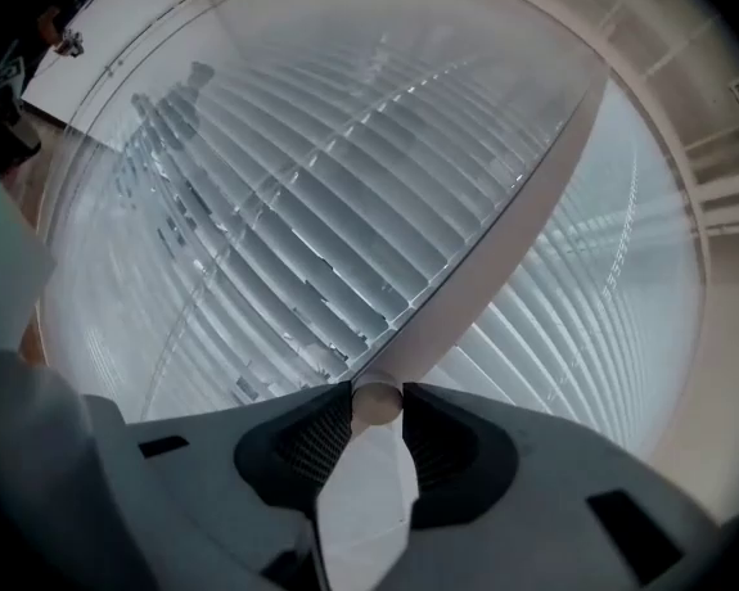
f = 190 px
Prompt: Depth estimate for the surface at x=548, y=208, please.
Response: 10.9cm

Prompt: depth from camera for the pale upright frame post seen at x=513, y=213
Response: 11.1cm

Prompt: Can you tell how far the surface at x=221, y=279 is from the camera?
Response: 15.1cm

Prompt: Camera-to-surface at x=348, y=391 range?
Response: 10.5cm

